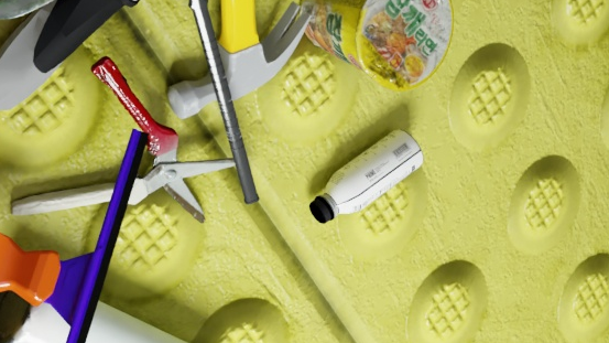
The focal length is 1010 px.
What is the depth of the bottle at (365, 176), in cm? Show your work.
Opposite edges: (313, 216), (416, 142)
True size: about 11.6 cm
Size in the image = sqrt((416 - 313)^2 + (216 - 142)^2) = 127 px
Distance from the camera = focal length * true size / size in the image = 1010 * 11.6 / 127 = 92.3 cm
